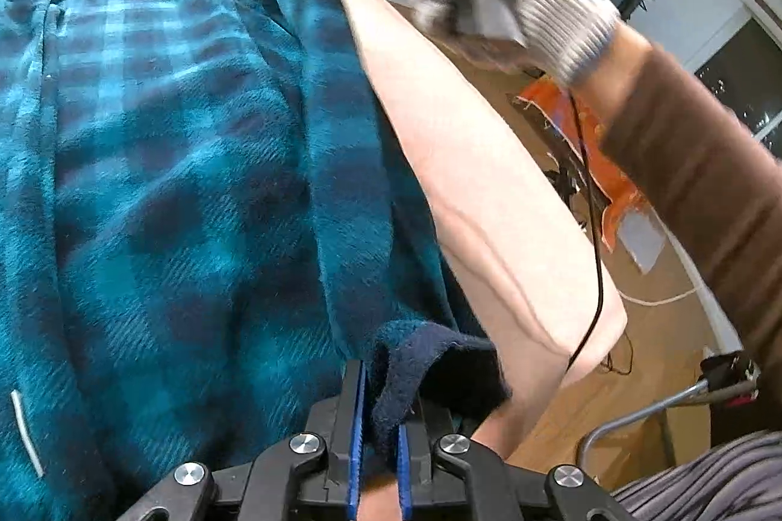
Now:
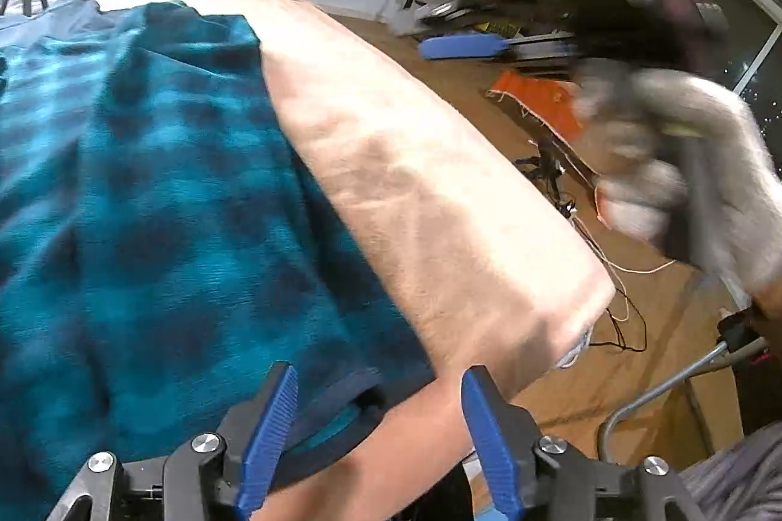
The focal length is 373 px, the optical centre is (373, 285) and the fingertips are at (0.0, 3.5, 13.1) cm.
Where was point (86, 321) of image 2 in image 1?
[192, 305]
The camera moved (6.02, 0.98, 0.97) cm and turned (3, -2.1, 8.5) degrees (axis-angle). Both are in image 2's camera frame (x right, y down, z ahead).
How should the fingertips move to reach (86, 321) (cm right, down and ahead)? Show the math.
Match in image 1: (192, 305)
Lens distortion: too large to triangulate
Depth by eye ≈ 12.7 cm
Right of the camera ≈ -12.6 cm
Down from the camera ≈ 1.6 cm
From the fingertips = (right, down, depth) - fingertips = (-12.6, 1.6, 12.7) - (0.0, 3.5, 13.1) = (-12.6, -1.9, -0.4) cm
Would the fingertips close on that exact spot? no
